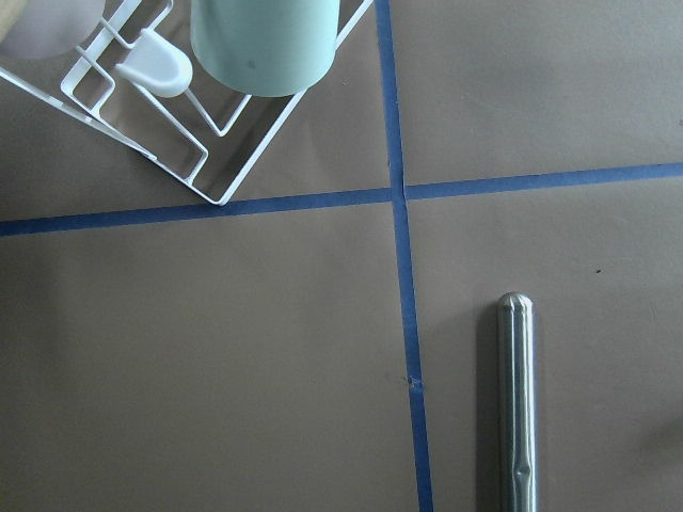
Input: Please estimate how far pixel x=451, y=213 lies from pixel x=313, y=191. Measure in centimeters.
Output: 9.7 cm
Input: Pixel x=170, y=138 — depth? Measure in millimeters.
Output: 335 mm
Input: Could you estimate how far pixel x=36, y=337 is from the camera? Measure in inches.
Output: 13.2 in
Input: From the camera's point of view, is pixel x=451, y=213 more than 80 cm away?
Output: No
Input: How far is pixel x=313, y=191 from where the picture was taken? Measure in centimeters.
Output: 34.0 cm
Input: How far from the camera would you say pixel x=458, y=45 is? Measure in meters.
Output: 0.341 m
